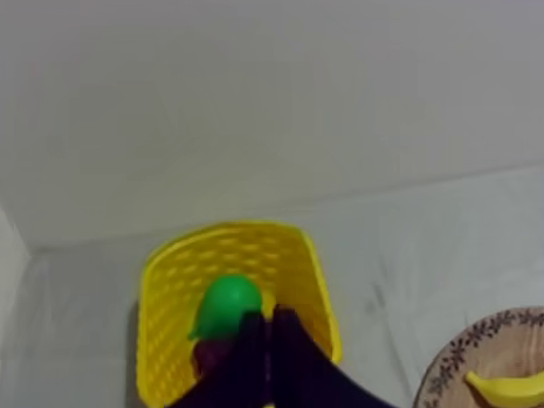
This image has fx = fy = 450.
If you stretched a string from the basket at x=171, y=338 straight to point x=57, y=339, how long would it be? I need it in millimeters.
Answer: distance from the basket at x=171, y=338 to point x=57, y=339 is roughly 222 mm
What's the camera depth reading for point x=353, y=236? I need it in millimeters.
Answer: The scene depth at point x=353, y=236 is 638 mm.
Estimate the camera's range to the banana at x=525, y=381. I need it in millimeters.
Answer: From the viewpoint of this photo, the banana at x=525, y=381 is 403 mm away.
